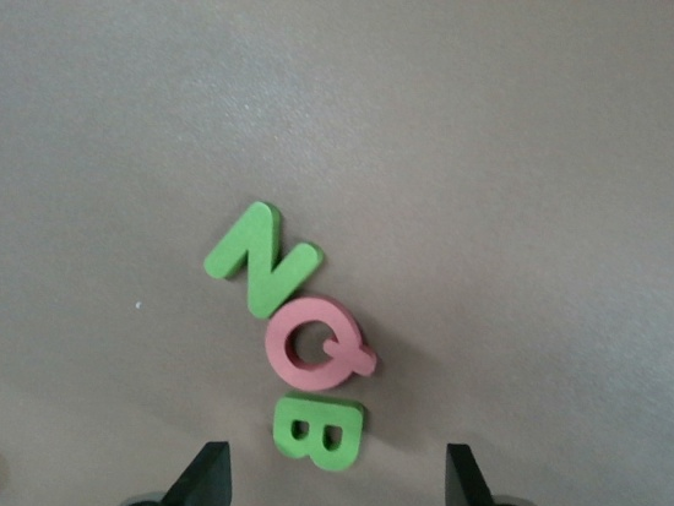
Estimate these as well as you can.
Hey, is the hand aimed at the small green letter at pixel column 304, row 417 to within about 0.39 inches? (Y/N)
N.
Which ways, and how much each, should the gripper shift so its fingertips land on the pink letter at pixel column 351, row 355? Answer in a sentence.
The hand-frame displacement from the fingertips to the pink letter at pixel column 351, row 355 is 0.2 inches right, 1.7 inches up and 0.1 inches forward.
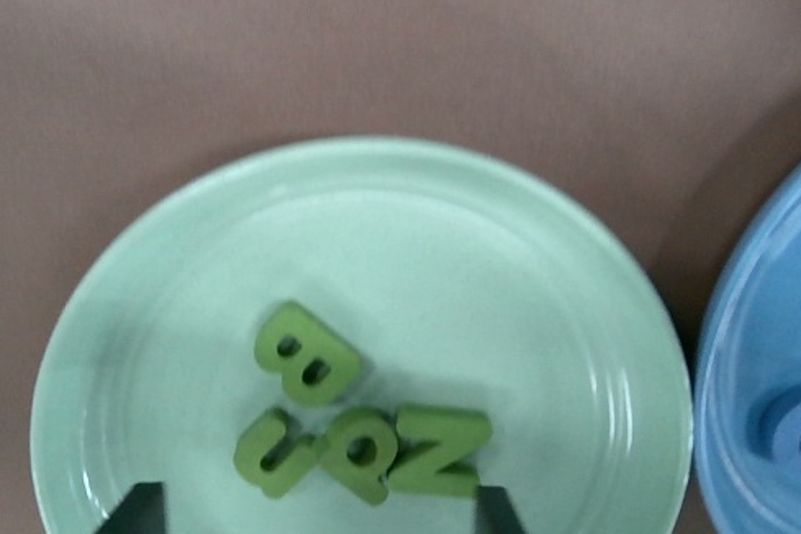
Which ways, and how much each, should the gripper shift so its fingertips land on the green plate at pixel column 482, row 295? Answer in a sentence.
The hand-frame displacement from the fingertips to the green plate is 1.9 inches right, 2.3 inches up and 1.6 inches forward.
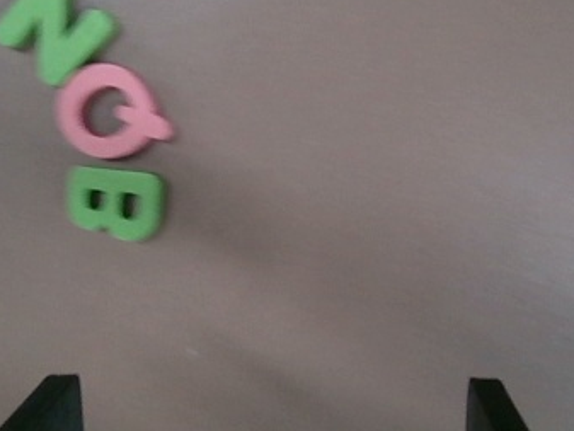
Which ways, and how much each, should the gripper shift so its fingertips land on the green letter at pixel column 40, row 12? Answer in a sentence.
The hand-frame displacement from the fingertips to the green letter at pixel column 40, row 12 is 3.3 inches left, 4.3 inches up and 2.7 inches forward.
